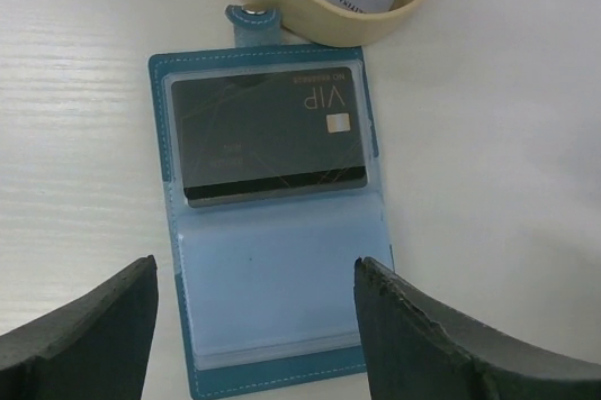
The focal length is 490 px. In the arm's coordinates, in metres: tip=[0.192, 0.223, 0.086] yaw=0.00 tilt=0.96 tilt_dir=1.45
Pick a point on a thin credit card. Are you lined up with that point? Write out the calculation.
Thin credit card: pixel (267, 125)
Spot straight below the gripper: (231, 258)
Offset right in the picture ≈ 0.017 m
Offset up in the picture ≈ 0.061 m
Picture right, in the arm's axes = (cos(yaw), sin(yaw)) = (cos(0.00), sin(0.00)) = (1.000, 0.000)
Picture up, in the arm's axes = (-sin(yaw), cos(yaw)) = (0.000, 1.000)
Move = offset right × picture right + offset up × picture up = 0.017 × (1.000, 0.000) + 0.061 × (0.000, 1.000) = (0.017, 0.061) m
New position = tip + move = (0.192, 0.223) + (0.017, 0.061) = (0.209, 0.284) m
Length of the move = √(0.017² + 0.061²) = 0.063 m
Lined up (within 0.02 m)? 0.063 ≥ 0.02, so no
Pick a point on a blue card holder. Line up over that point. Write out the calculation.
Blue card holder: pixel (270, 244)
Spot straight below the gripper: (231, 258)
Offset right in the picture ≈ 0.018 m
Offset up in the picture ≈ 0.006 m
Picture right, in the arm's axes = (cos(yaw), sin(yaw)) = (cos(0.00), sin(0.00)) = (1.000, 0.000)
Picture up, in the arm's axes = (-sin(yaw), cos(yaw)) = (0.000, 1.000)
Move = offset right × picture right + offset up × picture up = 0.018 × (1.000, 0.000) + 0.006 × (0.000, 1.000) = (0.018, 0.006) m
New position = tip + move = (0.192, 0.223) + (0.018, 0.006) = (0.210, 0.229) m
Length of the move = √(0.018² + 0.006²) = 0.019 m
Lined up to begin with (within 0.02 m)? 0.019 < 0.02, so yes
